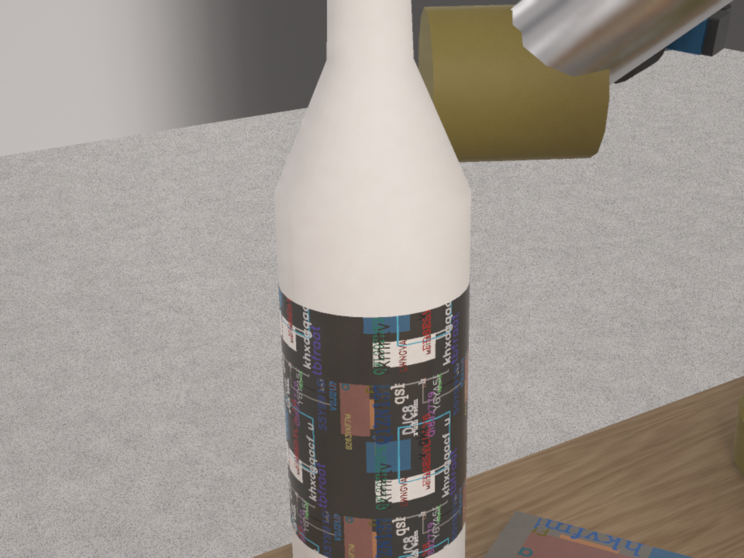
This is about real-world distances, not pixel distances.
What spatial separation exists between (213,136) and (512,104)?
4181 mm

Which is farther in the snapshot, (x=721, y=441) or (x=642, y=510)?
(x=721, y=441)

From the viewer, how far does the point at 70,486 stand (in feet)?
7.196

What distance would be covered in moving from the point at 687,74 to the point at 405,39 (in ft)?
18.105

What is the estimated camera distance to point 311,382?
427 mm

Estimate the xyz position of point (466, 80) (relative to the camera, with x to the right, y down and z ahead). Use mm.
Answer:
(47, -98, 553)

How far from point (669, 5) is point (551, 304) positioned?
97.58 inches

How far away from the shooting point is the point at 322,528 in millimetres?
451

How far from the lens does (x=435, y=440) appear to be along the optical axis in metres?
0.436

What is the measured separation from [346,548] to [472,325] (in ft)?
7.970

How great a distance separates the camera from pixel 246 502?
213.0 centimetres

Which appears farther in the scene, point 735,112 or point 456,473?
point 735,112

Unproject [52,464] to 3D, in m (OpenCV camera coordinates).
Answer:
(-0.652, 0.379, 2.270)

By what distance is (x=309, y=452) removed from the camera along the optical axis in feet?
1.449

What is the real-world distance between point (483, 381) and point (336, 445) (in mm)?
2165

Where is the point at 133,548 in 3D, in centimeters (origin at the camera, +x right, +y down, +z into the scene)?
(-42.9, 48.4, 200.1)

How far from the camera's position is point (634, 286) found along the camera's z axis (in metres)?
3.082

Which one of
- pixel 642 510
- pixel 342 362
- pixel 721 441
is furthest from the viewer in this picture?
pixel 721 441

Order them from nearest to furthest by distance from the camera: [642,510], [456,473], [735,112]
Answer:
[456,473] < [642,510] < [735,112]

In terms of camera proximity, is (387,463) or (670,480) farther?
(670,480)

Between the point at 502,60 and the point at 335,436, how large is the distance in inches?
8.82

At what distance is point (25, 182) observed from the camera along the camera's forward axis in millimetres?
4087

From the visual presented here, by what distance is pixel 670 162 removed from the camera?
4184mm
